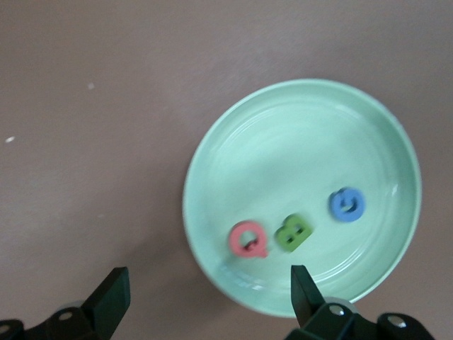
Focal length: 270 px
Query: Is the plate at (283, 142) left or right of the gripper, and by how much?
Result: right by 6.0 cm
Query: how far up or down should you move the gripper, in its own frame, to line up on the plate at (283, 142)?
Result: up by 7.5 cm
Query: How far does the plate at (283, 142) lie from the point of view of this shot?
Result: 23.9 cm
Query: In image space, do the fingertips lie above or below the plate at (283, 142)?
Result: below
